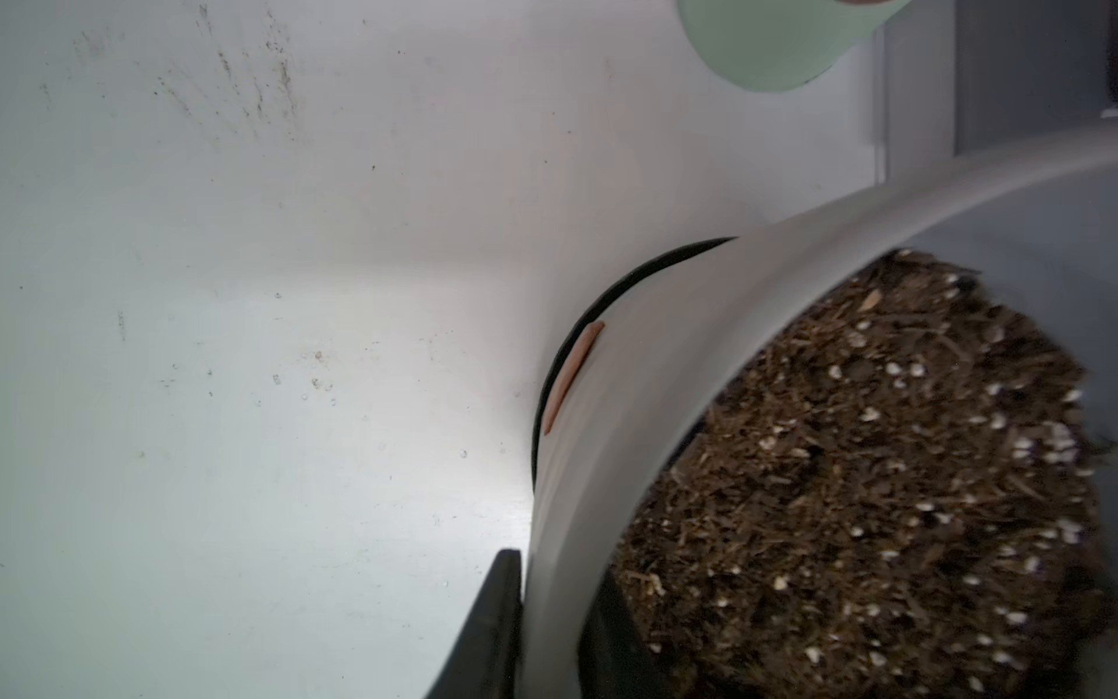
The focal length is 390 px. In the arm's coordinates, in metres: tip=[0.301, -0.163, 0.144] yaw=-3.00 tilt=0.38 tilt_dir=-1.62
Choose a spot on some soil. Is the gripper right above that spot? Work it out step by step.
Soil: pixel (809, 590)
Where the gripper would land: (553, 566)
Error right in the picture ≈ 0.107 m
Error up in the picture ≈ -0.049 m
Picture right, in the arm's axes = (cos(yaw), sin(yaw)) = (cos(-3.00), sin(-3.00)) = (-0.990, -0.141)
Picture up, in the arm's axes = (-sin(yaw), cos(yaw)) = (0.141, -0.990)
Move = error right · picture right + error up · picture up = 0.107 · (-0.990, -0.141) + (-0.049) · (0.141, -0.990) = (-0.113, 0.033) m
Goal = tip + move = (0.301, -0.163) + (-0.113, 0.033) = (0.188, -0.130) m
Distance to move = √((-0.113)² + 0.033²) = 0.118 m
Lined up (within 0.02 m)? 0.118 ≥ 0.02, so no
